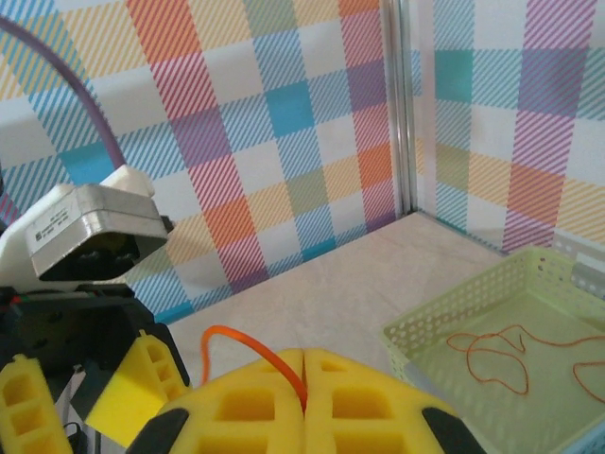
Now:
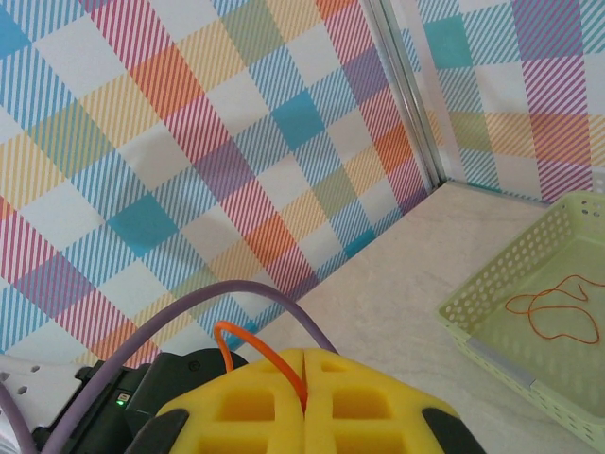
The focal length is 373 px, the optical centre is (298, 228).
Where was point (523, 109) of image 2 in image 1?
[506, 157]
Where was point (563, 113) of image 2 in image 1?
[543, 169]
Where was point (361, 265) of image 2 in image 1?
[315, 270]
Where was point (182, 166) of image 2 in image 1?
[158, 120]
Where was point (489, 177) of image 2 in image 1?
[458, 216]
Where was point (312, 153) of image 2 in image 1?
[295, 146]
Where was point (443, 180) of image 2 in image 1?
[414, 209]
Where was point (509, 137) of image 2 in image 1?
[486, 181]
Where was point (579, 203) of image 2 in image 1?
[538, 259]
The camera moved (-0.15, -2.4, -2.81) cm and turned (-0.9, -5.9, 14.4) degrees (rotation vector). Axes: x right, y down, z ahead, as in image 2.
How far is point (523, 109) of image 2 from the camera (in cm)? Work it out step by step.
In image 1: (506, 157)
Lens distortion: small
Corrected for the turn = (506, 157) rotated by (0.9, 5.9, -14.4) degrees = (533, 88)
Shift in y = 88 - 109 = -21 px
Pixels from centre = 88 - 228 = -140 px
Depth = (focal length * move down - pixels from centre * move ahead) / shift = (373 * (-2.4) - (-140) * (-2.81)) / (-21) = (-895.2 - 393.4) / (-21) = -1288.6 / (-21) = 61.4 cm
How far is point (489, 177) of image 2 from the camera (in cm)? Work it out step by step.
In image 1: (458, 216)
Lens distortion: small
Corrected for the turn = (458, 216) rotated by (0.9, 5.9, -14.4) degrees = (496, 163)
Shift in y = 163 - 177 = -14 px
Pixels from centre = 163 - 228 = -65 px
Depth = (focal length * move down - pixels from centre * move ahead) / shift = (373 * (-2.4) - (-65) * (-2.81)) / (-14) = (-895.2 - 182.65) / (-14) = -1077.85 / (-14) = 77.0 cm
